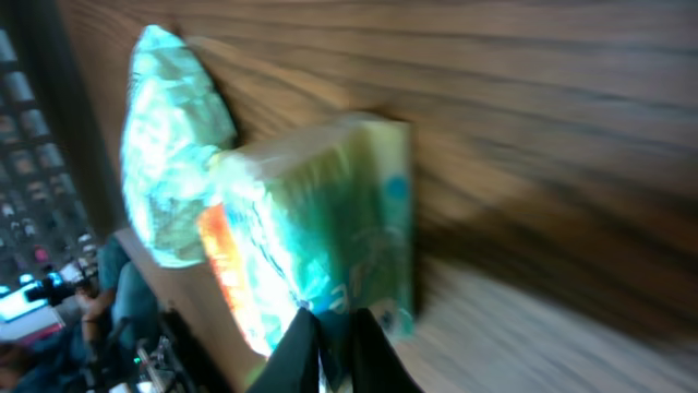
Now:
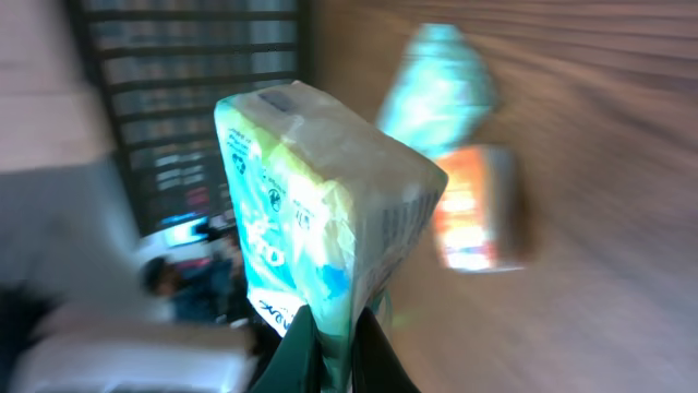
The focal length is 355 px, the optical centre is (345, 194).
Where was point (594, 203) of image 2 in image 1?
hidden
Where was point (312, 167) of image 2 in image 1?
moved
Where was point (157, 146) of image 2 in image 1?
out of view
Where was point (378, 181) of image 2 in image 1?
moved
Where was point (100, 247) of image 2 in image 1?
out of view
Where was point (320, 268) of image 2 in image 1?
moved
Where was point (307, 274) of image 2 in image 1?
moved
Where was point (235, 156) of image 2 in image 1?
moved
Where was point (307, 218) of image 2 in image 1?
moved
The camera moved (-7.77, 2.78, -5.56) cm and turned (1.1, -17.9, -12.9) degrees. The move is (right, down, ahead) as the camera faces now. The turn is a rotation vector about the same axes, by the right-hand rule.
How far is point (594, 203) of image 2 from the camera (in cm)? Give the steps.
Same point in image 1: hidden, so can't triangulate
Depth: about 16.8 cm
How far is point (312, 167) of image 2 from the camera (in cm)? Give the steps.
Same point in image 1: it moved, so can't triangulate
Depth: about 7.7 cm
